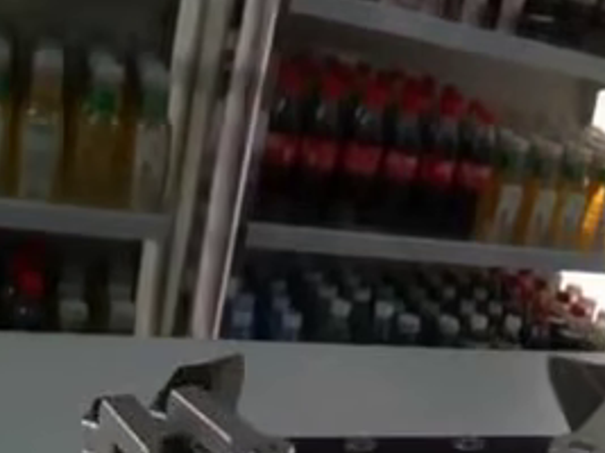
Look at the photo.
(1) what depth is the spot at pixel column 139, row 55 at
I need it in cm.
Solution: 117.1 cm
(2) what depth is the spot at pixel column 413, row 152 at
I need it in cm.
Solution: 120.4 cm
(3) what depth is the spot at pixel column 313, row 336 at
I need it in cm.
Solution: 125.2 cm
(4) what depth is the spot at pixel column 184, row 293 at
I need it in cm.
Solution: 107.2 cm
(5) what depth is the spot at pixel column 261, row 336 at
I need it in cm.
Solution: 124.0 cm
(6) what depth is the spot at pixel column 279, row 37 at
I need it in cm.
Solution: 98.0 cm
